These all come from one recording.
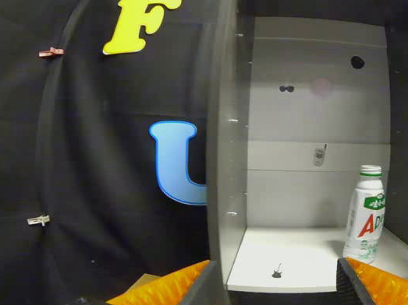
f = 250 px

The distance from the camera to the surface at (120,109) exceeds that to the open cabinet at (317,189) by 0.29 m.
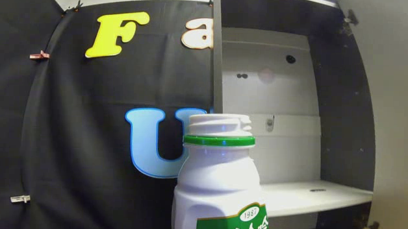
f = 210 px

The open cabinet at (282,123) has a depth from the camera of 0.64 m.
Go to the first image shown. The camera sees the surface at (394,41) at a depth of 0.43 m.
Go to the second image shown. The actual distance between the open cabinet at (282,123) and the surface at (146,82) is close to 0.57 m.
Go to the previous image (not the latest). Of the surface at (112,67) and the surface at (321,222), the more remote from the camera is the surface at (112,67).
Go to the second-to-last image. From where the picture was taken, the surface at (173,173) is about 0.82 m away.
